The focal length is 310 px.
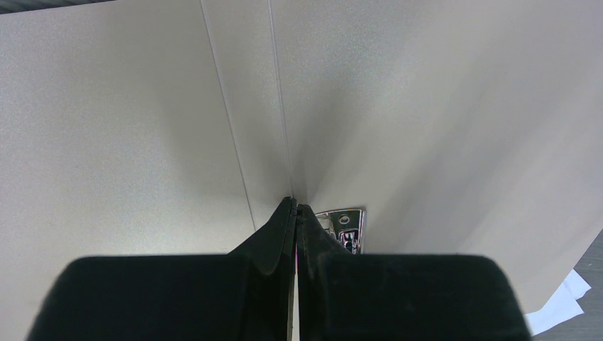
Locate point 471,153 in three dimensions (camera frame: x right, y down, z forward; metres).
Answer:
(0.087, -0.009, 0.156)

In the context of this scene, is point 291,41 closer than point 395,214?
Yes

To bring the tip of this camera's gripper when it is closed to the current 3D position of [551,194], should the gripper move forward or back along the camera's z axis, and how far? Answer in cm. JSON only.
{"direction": "forward", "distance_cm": 4.1}

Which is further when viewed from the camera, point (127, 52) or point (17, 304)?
point (17, 304)

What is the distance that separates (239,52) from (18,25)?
2.49 inches

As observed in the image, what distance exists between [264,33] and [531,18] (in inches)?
4.20

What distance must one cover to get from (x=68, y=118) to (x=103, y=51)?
29 millimetres

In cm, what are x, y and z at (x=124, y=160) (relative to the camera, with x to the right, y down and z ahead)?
(-7.0, -0.4, 12.0)

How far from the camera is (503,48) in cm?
12.6

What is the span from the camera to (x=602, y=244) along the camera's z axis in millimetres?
256

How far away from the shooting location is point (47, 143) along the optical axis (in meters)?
0.11

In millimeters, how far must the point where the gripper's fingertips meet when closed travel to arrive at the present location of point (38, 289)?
132

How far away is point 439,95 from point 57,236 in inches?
7.03

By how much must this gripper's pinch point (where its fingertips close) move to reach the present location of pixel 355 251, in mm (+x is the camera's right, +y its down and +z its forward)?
(34, 28, 28)

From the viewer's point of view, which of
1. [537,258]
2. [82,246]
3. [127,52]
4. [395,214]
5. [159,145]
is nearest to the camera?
[127,52]

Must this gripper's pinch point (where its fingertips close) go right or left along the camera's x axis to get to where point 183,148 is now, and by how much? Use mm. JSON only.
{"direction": "left", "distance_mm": 44}

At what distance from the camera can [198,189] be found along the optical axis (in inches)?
5.28

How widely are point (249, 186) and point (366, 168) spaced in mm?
56

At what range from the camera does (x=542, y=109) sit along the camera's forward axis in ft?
0.49

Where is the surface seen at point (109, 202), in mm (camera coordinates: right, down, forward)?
(-81, 13, 129)

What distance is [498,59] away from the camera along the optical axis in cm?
12.8

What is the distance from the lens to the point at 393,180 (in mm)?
155

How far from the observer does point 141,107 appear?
0.359 ft

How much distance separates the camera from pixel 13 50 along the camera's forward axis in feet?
0.30

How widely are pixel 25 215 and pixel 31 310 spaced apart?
6.7 centimetres

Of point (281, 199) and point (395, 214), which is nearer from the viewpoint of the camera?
point (281, 199)

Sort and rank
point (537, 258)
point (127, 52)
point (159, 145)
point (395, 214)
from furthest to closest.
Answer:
point (537, 258)
point (395, 214)
point (159, 145)
point (127, 52)
